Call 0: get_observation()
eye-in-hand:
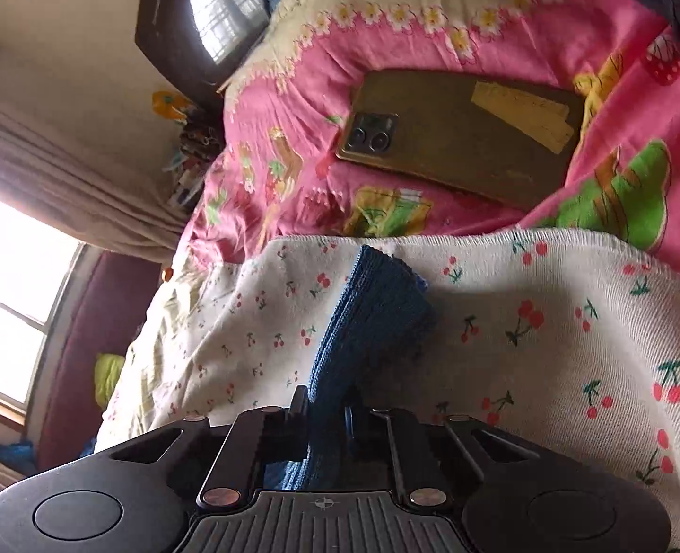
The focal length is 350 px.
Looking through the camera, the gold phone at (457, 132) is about 18.6 cm away.
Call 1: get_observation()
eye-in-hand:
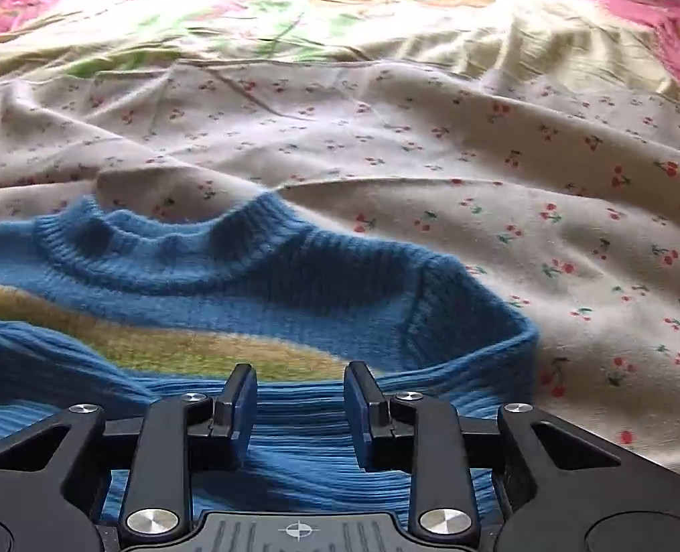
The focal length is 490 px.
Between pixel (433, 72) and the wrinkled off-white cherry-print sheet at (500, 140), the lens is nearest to the wrinkled off-white cherry-print sheet at (500, 140).
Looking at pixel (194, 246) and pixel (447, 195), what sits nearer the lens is pixel (194, 246).
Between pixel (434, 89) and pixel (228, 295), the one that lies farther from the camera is pixel (434, 89).
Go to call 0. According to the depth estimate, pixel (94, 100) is 135.5 cm from the camera.
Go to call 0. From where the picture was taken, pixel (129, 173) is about 160.4 cm away.
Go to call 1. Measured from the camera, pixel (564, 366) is 19.8 cm away.
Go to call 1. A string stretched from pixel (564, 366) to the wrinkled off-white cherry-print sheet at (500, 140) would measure 18.8 cm.
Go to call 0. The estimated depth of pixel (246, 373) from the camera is 27.3 cm.
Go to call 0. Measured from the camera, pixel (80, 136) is 146.0 cm away.
